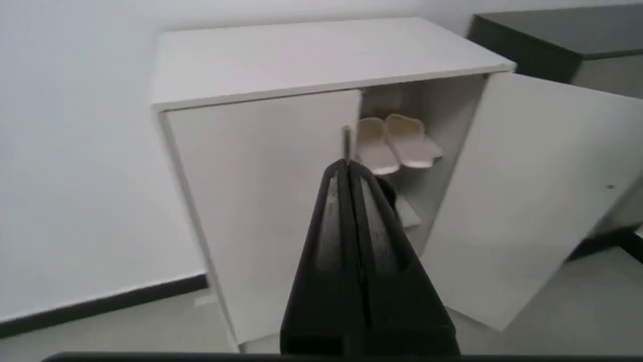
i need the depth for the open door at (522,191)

about 55.8 cm

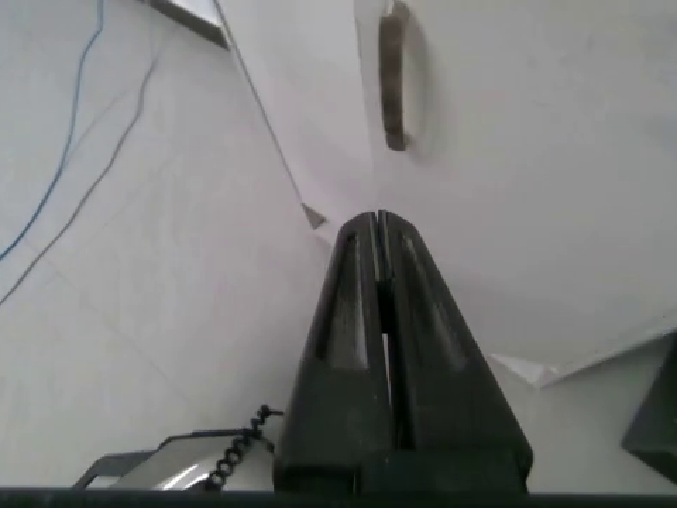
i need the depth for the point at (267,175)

about 102.4 cm

